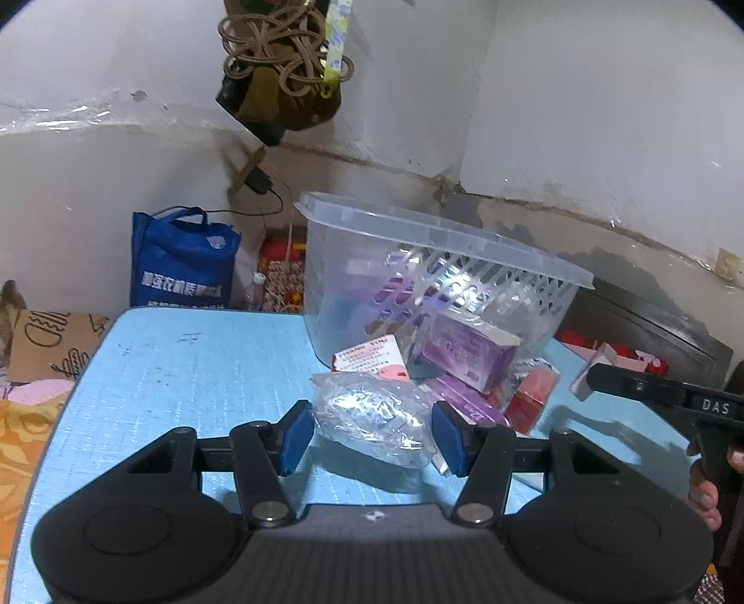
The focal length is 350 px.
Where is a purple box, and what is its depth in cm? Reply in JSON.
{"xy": [471, 349], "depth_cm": 22.0}
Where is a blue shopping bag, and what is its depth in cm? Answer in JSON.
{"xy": [182, 263], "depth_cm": 66.5}
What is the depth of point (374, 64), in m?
0.875
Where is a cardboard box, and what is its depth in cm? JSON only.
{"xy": [73, 340], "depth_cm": 59.4}
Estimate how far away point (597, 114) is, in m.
0.864
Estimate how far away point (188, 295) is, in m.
0.694
